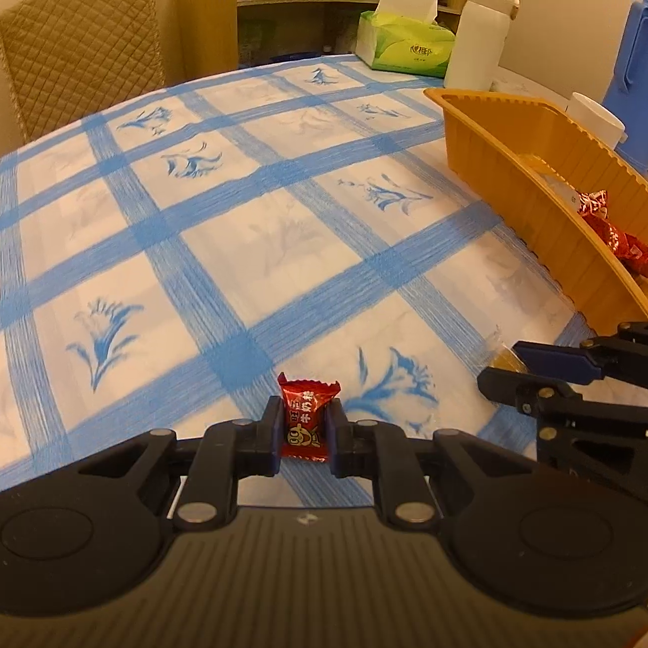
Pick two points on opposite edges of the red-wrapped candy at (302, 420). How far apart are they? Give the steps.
Physical size ~ 3.3 cm
Edge pixels: (296, 457), (309, 380)
Size in pixels = sqrt((309 - 296)**2 + (457 - 380)**2) = 78 px
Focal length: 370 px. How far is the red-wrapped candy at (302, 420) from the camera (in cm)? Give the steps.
Depth = focal length * physical size / size in pixels = 370 * 3.3 / 78 = 15.7 cm
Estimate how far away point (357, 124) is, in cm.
33.5
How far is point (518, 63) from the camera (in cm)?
89.1
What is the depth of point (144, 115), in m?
0.335
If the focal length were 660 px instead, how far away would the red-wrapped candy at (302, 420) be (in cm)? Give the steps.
Depth = focal length * physical size / size in pixels = 660 * 3.3 / 78 = 27.9 cm
